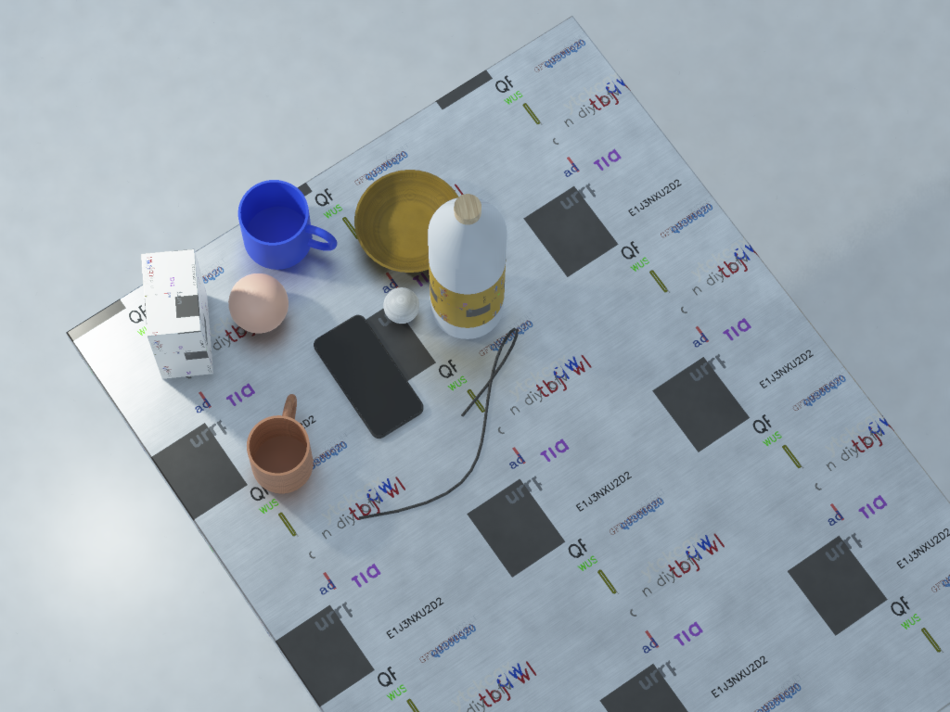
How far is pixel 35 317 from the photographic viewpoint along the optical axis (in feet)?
12.165

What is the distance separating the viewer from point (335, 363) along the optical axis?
9.967ft

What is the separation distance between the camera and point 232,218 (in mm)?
3759

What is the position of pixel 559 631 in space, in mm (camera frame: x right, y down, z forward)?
(97, 317, 2943)

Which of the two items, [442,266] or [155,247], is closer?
[442,266]

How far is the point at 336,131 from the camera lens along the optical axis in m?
3.805

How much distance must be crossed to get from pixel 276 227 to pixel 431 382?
0.890 ft

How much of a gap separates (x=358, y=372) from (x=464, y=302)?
178 mm

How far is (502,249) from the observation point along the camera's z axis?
9.332 feet

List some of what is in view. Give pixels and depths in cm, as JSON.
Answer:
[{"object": "bottle", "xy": [467, 266], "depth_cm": 283.4}, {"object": "ball", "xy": [258, 303], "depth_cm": 299.8}]

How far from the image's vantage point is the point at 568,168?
312.9 cm

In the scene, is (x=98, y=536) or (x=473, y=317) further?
(x=98, y=536)

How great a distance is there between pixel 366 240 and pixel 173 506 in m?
0.710

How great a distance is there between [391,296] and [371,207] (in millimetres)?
127

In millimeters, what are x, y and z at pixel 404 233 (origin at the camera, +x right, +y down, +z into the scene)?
(-86, -148, 3096)

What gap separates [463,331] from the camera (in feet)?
9.947

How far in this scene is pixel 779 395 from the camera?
3.037m

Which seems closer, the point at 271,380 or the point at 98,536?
the point at 271,380
